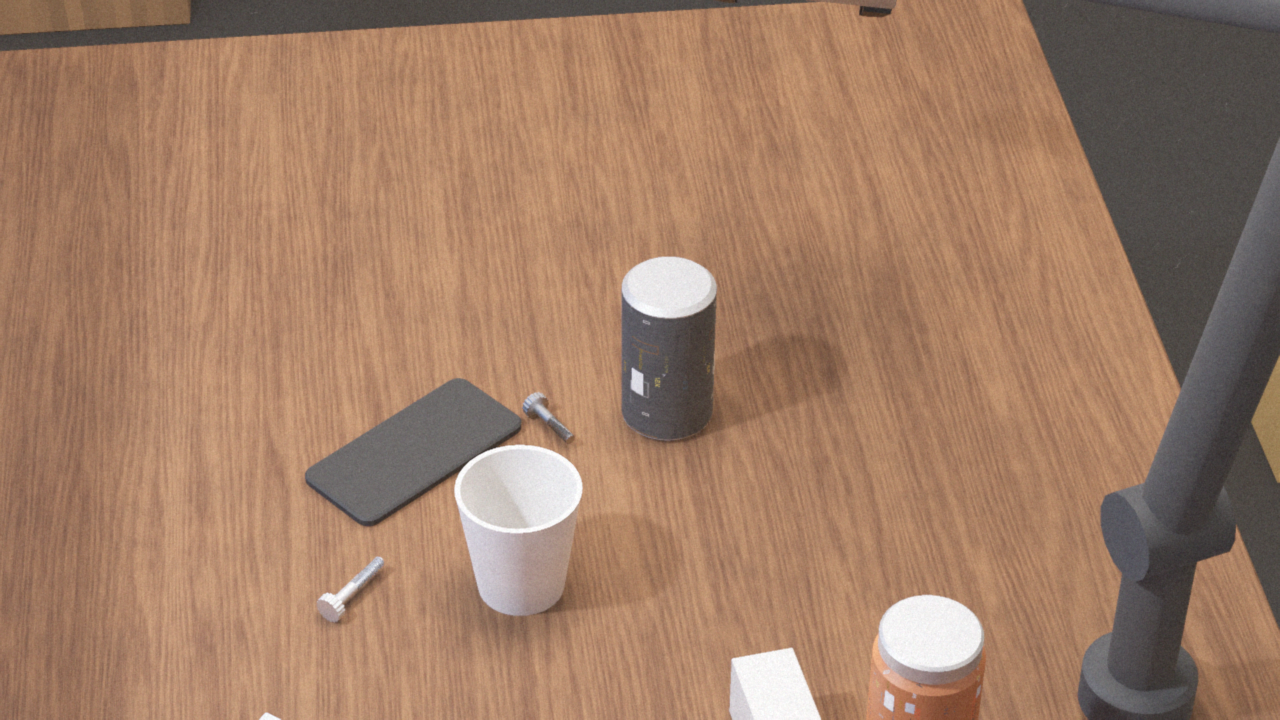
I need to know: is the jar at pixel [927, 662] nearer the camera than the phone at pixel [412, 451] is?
yes
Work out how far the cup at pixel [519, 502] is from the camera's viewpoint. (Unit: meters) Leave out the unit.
1.83
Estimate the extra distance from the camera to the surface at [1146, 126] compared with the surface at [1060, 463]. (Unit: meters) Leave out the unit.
1.62
